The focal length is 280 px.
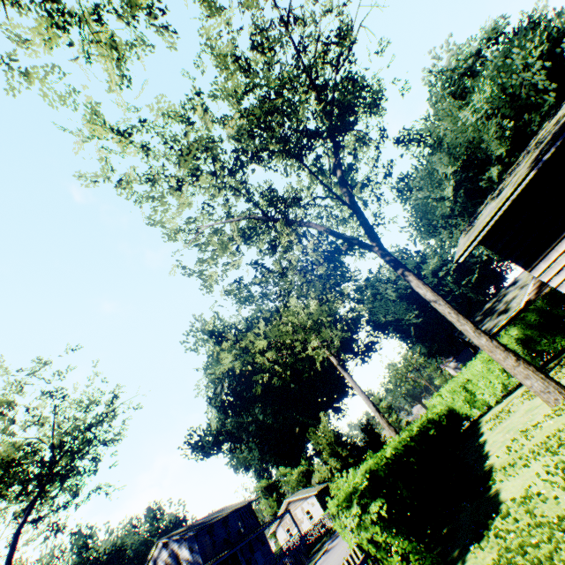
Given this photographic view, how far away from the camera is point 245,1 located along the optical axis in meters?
11.7

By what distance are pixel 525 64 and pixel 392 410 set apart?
72642 millimetres

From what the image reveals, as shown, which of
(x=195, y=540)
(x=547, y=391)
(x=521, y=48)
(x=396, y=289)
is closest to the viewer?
(x=547, y=391)

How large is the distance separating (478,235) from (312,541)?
46145mm

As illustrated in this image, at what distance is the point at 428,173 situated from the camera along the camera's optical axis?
27016mm

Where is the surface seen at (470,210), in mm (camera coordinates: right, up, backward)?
(16238, 6228, -24453)

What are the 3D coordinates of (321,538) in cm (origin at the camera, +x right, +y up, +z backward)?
(484, -3149, -3481)

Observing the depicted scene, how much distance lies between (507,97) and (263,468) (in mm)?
47993

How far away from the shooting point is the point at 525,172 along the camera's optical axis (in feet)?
23.2

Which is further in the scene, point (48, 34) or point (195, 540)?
point (195, 540)

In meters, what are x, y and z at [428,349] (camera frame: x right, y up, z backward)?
(29.27, -13.35, -56.59)

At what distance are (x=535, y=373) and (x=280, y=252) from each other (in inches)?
743

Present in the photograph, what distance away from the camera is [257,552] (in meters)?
34.4

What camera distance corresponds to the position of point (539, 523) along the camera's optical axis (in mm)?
4613

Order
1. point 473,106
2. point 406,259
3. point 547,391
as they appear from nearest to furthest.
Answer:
point 547,391 < point 473,106 < point 406,259

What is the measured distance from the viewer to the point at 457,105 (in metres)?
30.5

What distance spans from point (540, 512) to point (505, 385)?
18.1 meters

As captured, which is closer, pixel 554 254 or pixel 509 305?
pixel 554 254

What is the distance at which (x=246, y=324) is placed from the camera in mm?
46094

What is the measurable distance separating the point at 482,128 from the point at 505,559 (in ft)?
97.4

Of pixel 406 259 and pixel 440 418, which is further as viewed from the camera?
pixel 406 259

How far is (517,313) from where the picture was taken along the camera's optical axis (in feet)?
92.5

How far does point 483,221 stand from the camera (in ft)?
27.4
